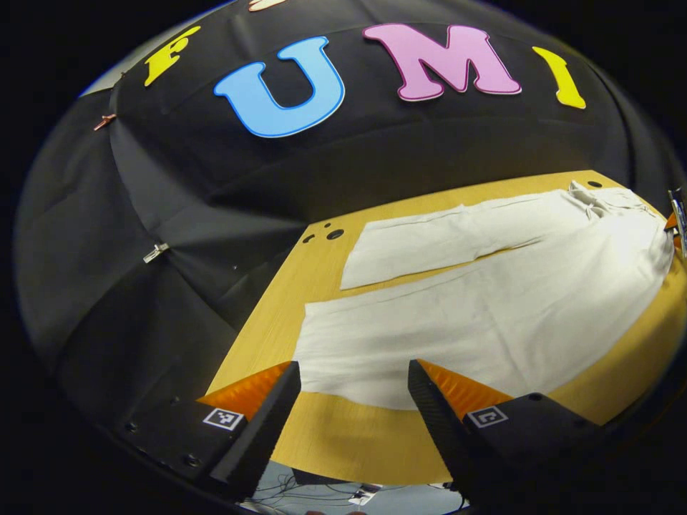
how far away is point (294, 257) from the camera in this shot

Around 634 mm

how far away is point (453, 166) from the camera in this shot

Around 520 mm

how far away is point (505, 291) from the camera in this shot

Around 256 mm

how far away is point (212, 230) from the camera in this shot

Around 690 mm

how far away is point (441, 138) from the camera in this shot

Around 459 mm

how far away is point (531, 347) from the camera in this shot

Around 171 mm

